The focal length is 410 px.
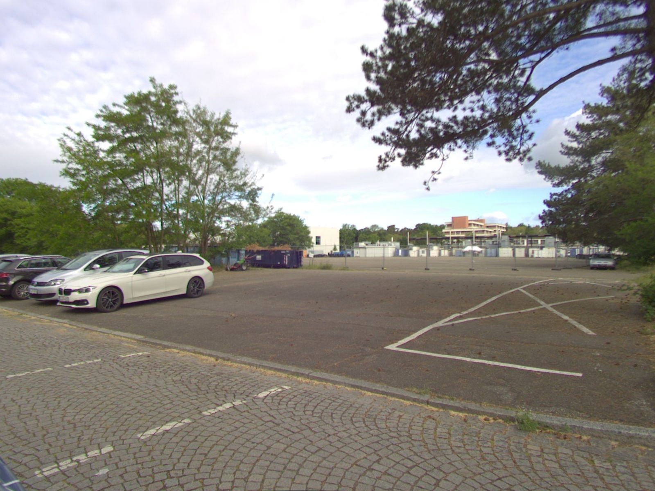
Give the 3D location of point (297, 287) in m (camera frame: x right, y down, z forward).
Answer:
(-1.16, 1.54, 15.29)

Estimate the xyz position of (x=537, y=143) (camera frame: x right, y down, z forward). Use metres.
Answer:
(6.94, -3.28, 14.05)

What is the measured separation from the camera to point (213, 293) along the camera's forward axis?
45.6 feet

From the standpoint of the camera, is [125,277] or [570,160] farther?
[570,160]

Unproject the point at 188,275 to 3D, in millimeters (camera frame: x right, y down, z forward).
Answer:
(-4308, 913, 12419)

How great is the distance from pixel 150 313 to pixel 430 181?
8501 mm

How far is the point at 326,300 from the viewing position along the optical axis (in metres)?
11.9

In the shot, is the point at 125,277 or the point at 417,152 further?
the point at 417,152

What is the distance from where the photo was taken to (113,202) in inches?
783

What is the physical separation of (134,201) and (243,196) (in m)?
6.94

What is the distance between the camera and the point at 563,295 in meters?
12.2

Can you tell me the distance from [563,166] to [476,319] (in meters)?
41.6

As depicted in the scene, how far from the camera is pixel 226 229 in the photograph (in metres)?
25.6

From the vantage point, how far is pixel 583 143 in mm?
41160

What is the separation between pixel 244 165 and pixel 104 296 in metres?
18.7

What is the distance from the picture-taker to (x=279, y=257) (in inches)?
1359

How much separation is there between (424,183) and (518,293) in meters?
4.21

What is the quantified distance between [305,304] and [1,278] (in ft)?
32.5

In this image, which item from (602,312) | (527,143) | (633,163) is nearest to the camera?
(602,312)

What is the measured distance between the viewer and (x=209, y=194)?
2774 cm

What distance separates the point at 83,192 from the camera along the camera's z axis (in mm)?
20215

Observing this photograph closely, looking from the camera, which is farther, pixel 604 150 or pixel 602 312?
pixel 604 150

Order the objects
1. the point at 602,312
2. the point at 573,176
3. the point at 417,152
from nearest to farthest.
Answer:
the point at 602,312
the point at 417,152
the point at 573,176
